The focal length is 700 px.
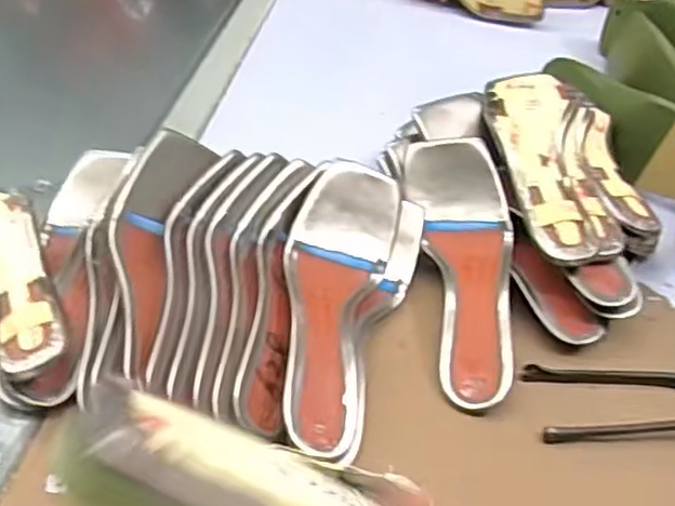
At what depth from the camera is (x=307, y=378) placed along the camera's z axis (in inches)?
17.01

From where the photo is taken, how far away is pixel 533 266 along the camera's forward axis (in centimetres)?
52.3

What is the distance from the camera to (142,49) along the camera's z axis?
1.203 metres

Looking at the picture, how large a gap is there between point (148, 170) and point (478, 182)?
25.3 centimetres

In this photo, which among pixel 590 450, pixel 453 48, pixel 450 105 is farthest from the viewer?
pixel 453 48

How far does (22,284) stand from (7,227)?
0.174 feet

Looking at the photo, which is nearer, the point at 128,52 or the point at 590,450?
the point at 590,450

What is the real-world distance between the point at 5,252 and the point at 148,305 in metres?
0.119

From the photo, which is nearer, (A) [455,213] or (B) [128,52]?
(A) [455,213]

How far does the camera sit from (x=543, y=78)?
61.4cm

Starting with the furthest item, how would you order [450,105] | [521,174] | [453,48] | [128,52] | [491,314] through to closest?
[128,52], [453,48], [450,105], [521,174], [491,314]

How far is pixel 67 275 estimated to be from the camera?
49.2 cm

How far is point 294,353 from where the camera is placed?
1.433 feet

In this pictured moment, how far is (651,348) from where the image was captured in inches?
20.34

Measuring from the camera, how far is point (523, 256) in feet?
1.733

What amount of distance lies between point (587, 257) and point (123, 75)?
0.968 meters

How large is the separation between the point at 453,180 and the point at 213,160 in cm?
19.1

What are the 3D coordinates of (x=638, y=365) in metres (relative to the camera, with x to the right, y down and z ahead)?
(0.215, 0.081, 0.503)

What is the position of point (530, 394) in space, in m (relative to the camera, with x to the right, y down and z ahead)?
(0.130, 0.095, 0.473)

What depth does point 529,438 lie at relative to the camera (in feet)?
1.466

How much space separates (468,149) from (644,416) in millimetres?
236

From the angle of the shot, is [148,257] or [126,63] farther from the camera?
[126,63]

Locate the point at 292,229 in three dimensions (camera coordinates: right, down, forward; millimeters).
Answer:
(-32, -17, 503)
